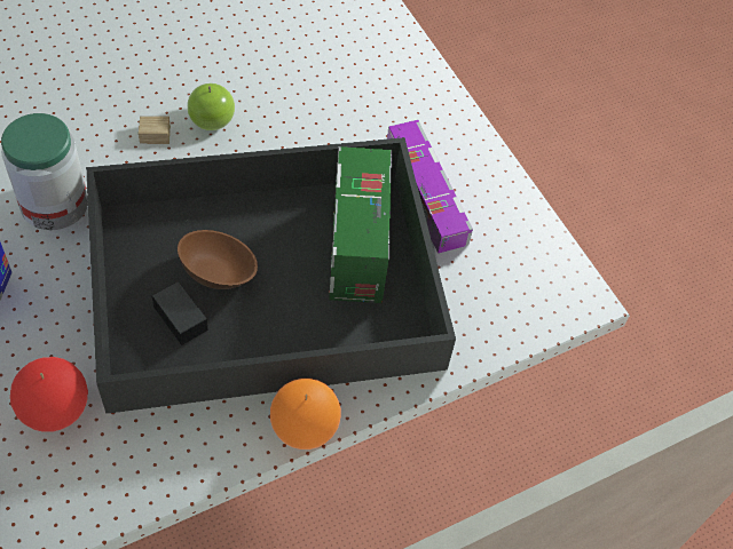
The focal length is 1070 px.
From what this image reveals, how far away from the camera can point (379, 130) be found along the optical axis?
1479 mm

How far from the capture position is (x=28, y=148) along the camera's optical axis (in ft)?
4.107

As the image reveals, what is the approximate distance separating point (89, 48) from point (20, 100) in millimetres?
130

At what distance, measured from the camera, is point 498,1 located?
8.695ft

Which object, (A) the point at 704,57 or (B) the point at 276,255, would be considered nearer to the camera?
(B) the point at 276,255

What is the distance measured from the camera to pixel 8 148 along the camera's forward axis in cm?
125.0

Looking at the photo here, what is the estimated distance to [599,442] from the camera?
201.5cm

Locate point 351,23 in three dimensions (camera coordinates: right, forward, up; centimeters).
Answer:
(-2.3, 158.9, 37.2)

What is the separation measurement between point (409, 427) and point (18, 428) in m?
0.935

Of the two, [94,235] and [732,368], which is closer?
[94,235]

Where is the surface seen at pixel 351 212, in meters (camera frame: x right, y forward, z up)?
(-0.018, 1.273, 0.074)

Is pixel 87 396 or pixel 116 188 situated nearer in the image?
pixel 87 396

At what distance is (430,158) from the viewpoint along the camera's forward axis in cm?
141.0

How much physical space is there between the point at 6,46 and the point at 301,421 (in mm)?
744

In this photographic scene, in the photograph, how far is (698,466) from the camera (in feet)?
3.483

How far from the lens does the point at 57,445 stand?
1.197 meters

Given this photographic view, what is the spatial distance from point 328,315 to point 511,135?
122.2 centimetres

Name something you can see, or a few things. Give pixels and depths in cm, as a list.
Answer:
- jar (45, 170): 125.6 cm
- box (434, 190): 138.1 cm
